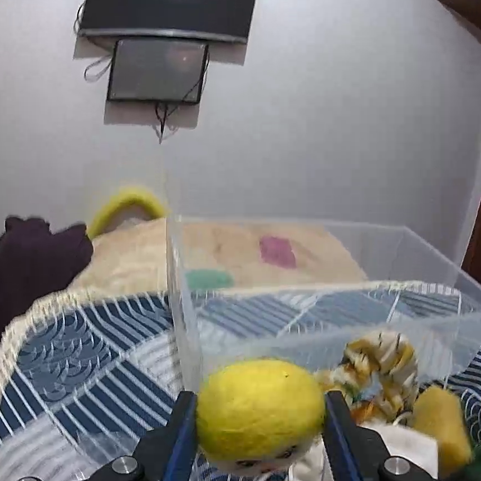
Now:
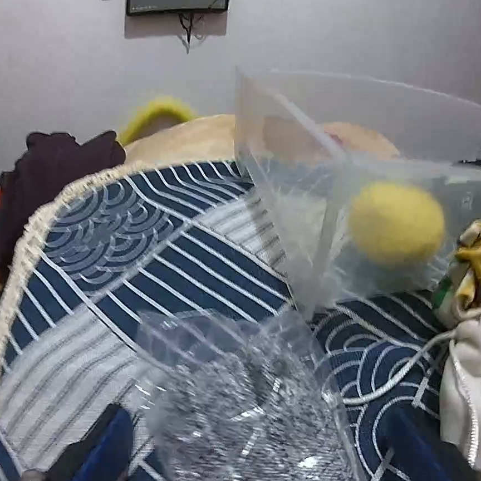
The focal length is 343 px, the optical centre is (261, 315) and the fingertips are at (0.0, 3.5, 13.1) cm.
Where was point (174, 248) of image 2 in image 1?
[110, 377]
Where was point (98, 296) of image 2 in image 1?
[55, 408]
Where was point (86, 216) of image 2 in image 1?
[49, 339]
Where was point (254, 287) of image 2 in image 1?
[163, 413]
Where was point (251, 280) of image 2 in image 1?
[162, 408]
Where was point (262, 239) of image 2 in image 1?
[174, 372]
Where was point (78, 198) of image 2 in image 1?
[43, 322]
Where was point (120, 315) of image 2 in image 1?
[70, 425]
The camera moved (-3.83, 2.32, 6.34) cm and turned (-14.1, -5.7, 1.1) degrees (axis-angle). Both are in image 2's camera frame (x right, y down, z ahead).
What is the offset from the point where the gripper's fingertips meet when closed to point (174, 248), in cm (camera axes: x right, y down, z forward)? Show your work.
In image 1: (110, 377)
Lens distortion: too large to triangulate
Depth ≈ 17.5 cm
Right of the camera ≈ -4.6 cm
Down from the camera ≈ -3.5 cm
From the fingertips = (right, down, depth) − fingertips = (-4.6, -3.5, 17.5) − (0.0, 3.5, 13.1) = (-4.6, -7.0, 4.4) cm
Is that point where the fingertips would close? no
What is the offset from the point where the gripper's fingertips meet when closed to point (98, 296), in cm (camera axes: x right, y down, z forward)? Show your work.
In image 1: (55, 408)
Lens distortion: too large to triangulate
Depth ≈ 15.3 cm
Right of the camera ≈ -7.9 cm
Down from the camera ≈ -0.9 cm
From the fingertips = (right, down, depth) − fingertips = (-7.9, -0.9, 15.3) − (0.0, 3.5, 13.1) = (-7.9, -4.4, 2.2) cm
Is that point where the fingertips would close? no
